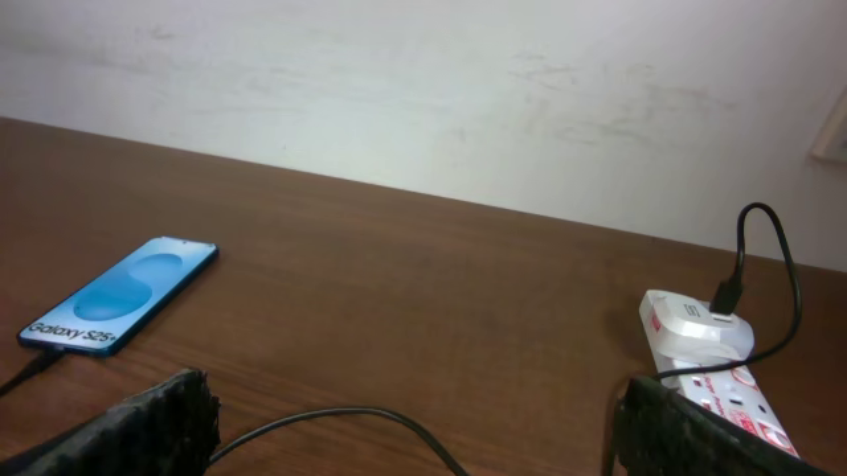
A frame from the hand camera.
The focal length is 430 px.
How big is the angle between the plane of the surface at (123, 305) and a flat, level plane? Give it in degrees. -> 2
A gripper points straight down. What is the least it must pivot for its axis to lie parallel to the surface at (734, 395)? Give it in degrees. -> 88
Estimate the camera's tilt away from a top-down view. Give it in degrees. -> 61
